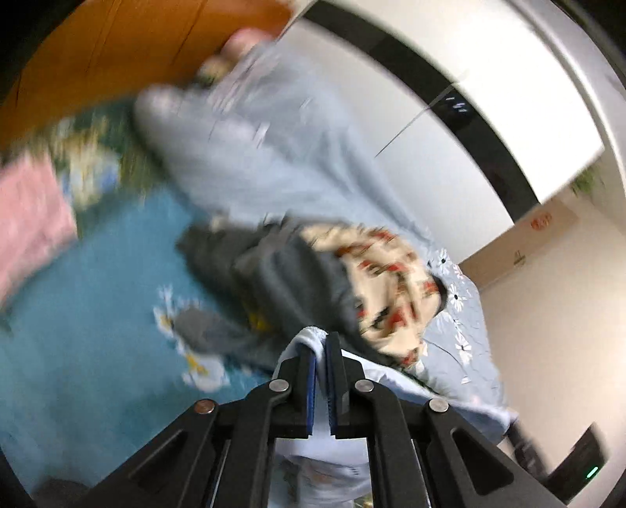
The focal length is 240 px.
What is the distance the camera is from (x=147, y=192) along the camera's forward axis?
422mm

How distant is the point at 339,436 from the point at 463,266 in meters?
3.54

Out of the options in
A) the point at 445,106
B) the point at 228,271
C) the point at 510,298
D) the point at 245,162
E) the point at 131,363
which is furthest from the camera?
the point at 510,298

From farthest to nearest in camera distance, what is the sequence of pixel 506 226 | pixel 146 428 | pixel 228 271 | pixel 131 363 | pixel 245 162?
pixel 506 226 > pixel 245 162 > pixel 228 271 > pixel 131 363 > pixel 146 428

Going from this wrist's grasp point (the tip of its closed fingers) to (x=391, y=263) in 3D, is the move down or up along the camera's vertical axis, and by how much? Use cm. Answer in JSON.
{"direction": "up", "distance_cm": 4.5}

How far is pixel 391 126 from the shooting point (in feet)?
4.32

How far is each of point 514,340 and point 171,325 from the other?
264.3cm

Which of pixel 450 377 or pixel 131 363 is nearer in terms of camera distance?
pixel 131 363

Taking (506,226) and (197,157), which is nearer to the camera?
(197,157)

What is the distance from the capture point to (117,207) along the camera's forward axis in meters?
0.36

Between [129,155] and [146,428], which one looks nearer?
[146,428]

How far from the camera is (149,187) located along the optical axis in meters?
0.43

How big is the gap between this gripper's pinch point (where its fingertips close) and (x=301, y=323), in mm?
200

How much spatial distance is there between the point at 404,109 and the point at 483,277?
2.37 m

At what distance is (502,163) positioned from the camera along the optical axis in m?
1.18

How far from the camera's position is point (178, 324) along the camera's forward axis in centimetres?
34.3

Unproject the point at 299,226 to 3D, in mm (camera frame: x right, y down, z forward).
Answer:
(-35, -81, 447)

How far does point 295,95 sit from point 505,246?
3.12 metres

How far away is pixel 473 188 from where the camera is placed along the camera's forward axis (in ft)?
4.50

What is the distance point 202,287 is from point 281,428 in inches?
15.74

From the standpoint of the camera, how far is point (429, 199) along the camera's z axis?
60.46 inches

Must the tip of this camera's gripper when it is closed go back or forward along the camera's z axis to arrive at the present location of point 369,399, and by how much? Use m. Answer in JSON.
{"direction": "back", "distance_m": 0.059}

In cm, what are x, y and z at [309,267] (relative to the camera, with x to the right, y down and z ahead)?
(-1.2, -0.3, 35.9)

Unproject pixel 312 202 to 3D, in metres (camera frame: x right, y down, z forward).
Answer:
(-0.016, -0.192, 0.662)

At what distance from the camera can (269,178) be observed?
1.817ft

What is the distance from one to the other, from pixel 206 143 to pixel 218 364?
45.3 cm

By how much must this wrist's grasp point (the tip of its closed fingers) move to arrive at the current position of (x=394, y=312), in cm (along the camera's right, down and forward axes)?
(10.9, 2.7, 19.5)
